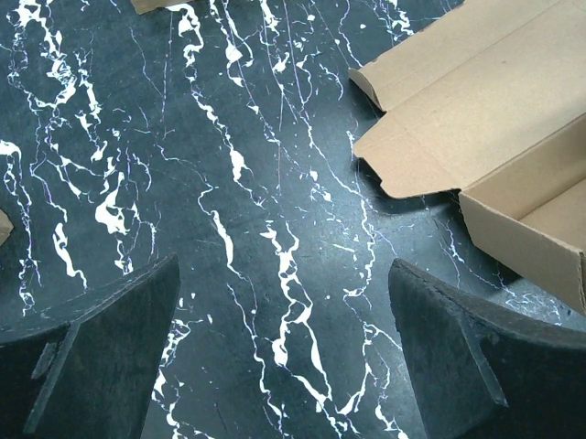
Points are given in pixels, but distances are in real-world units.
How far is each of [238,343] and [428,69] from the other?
276mm

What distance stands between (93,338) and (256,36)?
0.325m

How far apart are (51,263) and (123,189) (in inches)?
3.69

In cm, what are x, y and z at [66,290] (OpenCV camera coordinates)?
(-19.7, 6.1, 31.8)

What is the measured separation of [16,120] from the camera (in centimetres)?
35.8

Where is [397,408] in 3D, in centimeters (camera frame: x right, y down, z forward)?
(8.3, 13.8, 26.4)

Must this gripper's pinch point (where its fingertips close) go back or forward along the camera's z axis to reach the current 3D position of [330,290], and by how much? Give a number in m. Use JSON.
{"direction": "forward", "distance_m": 0.136}

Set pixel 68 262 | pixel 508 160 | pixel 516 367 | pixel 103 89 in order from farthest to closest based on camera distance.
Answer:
pixel 103 89
pixel 68 262
pixel 508 160
pixel 516 367

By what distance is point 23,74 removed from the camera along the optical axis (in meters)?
0.367

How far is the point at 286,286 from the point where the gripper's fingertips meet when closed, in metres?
0.146

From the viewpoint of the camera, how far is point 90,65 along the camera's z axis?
1.174 feet

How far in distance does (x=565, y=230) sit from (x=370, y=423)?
20.6 centimetres

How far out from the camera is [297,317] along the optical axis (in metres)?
0.285

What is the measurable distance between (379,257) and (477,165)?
0.098 metres

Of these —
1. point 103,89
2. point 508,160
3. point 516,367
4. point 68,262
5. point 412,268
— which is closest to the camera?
point 516,367

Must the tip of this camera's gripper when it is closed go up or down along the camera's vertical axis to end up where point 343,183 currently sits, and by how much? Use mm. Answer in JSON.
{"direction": "up", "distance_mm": 51}

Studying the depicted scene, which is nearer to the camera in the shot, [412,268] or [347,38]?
[412,268]

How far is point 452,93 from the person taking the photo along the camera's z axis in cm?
28.6

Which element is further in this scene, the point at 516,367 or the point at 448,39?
the point at 448,39

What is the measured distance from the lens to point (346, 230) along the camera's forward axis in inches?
11.50

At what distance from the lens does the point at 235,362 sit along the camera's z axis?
286mm

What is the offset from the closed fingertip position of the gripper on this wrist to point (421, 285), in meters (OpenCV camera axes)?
(0.044, 0.001, -0.037)

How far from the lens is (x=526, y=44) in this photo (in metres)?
0.286

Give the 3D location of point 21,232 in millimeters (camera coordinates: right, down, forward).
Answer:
(-250, 10, 334)

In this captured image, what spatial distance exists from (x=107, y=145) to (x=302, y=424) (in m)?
0.298

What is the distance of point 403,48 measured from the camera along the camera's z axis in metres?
0.306

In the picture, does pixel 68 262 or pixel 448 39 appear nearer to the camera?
pixel 448 39
